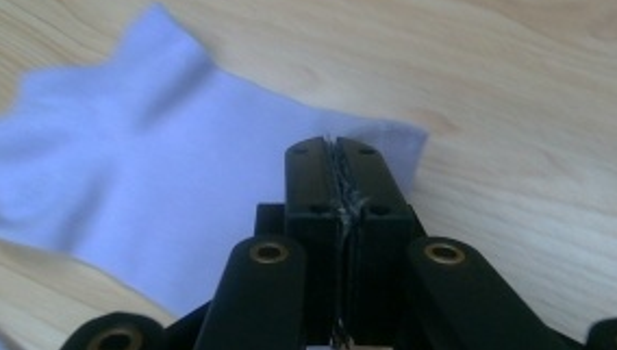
camera range to the surface at [598, 118]: 15.8cm
greater camera distance (the surface at [300, 48], the surface at [613, 275]): the surface at [300, 48]
the surface at [344, 168] z distance from camera: 9.7cm
farther from camera (the surface at [87, 79] vs the surface at [135, 294]): the surface at [87, 79]
the surface at [70, 270] observed depth: 15.4cm
3D distance between the surface at [70, 270] and the surface at [344, 168]: 10.9cm
